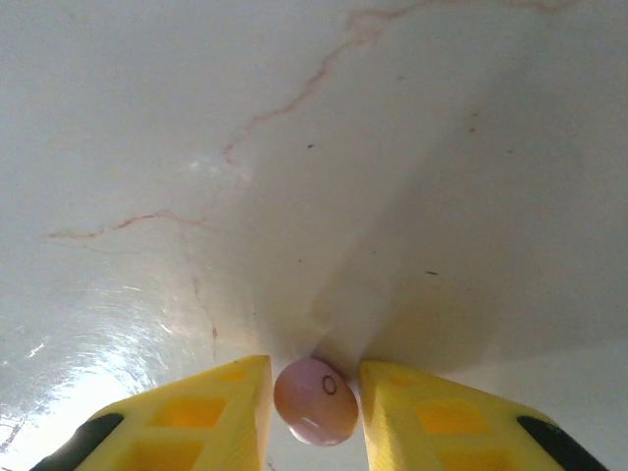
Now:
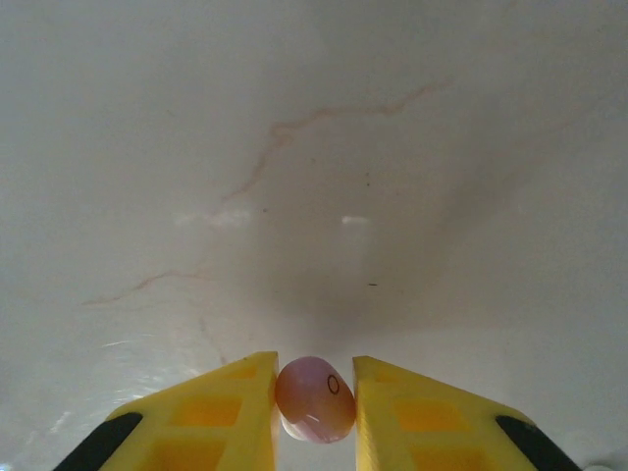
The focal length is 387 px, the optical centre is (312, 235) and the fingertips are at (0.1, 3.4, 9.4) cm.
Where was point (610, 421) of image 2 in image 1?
out of view
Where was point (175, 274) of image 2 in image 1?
[170, 216]
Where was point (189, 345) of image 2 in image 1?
[176, 307]
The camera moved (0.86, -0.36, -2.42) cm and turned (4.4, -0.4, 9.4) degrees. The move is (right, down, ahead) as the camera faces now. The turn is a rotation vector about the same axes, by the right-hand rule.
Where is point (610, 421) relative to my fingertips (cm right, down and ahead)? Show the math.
Match in image 1: out of view, so can't triangulate
Depth by eye ≈ 10.7 cm
Right of the camera ≈ 8.4 cm
Down from the camera ≈ 5.2 cm
Offset = (right, down, depth) - fingertips = (8.4, 5.2, 10.7) - (0.1, 3.4, 9.4) = (8.3, 1.8, 1.3) cm
Between the fingers? no
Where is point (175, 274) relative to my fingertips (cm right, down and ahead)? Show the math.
Match in image 1: (170, 216)
Lens distortion: small
Without the rotation = (170, 216) rotated by (-4.4, 0.4, -9.4) degrees = (174, 269)
Parallax in y = 269 - 274 = -5 px, too small to triangulate
Depth by eye ≈ 9.9 cm
Right of the camera = (x - centre x) * depth / focal length = (175 - 312) * 9.9 / 387 = -3.5 cm
Down from the camera = (y - centre y) * depth / focal length = (274 - 235) * 9.9 / 387 = 1.0 cm
Offset = (right, down, depth) - fingertips = (-3.5, 1.0, 9.9) - (0.1, 3.4, 9.4) = (-3.6, -2.4, 0.5) cm
Between the fingers? no
